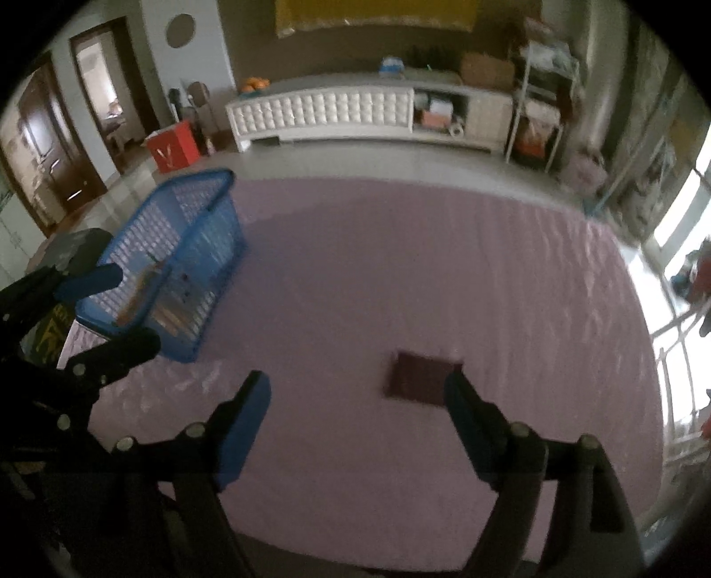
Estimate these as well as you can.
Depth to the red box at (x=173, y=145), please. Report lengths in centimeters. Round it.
Roughly 133 centimetres.

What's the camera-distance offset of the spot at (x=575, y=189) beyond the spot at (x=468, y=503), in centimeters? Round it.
by 91 centimetres

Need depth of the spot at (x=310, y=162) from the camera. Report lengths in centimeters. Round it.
Close to 133 centimetres.

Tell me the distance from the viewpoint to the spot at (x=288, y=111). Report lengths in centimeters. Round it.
126 centimetres, roughly.

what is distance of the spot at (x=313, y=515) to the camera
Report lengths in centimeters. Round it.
Estimated at 20 centimetres.

